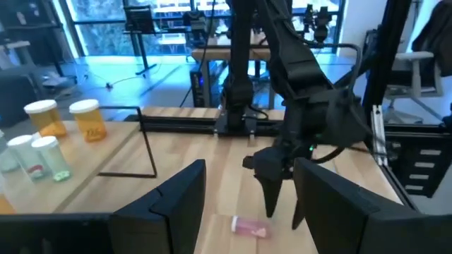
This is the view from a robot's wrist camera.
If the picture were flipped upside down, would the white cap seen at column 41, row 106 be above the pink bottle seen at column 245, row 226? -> No
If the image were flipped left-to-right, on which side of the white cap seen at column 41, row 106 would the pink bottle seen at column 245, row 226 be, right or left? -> Left
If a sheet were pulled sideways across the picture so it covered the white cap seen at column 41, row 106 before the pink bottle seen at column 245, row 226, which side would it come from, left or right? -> Left
